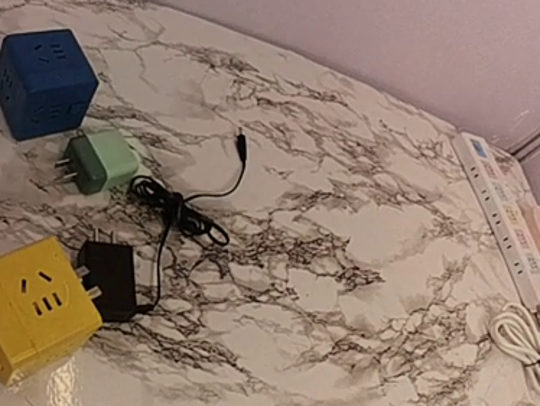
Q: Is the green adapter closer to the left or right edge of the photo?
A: Left.
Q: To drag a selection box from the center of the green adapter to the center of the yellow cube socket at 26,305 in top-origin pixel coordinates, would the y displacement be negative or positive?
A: Positive.
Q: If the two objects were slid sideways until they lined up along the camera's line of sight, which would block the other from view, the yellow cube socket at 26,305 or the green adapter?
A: The yellow cube socket.
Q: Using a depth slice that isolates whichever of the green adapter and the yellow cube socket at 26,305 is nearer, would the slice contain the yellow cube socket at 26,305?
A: Yes.
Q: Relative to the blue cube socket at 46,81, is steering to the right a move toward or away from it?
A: Away from.
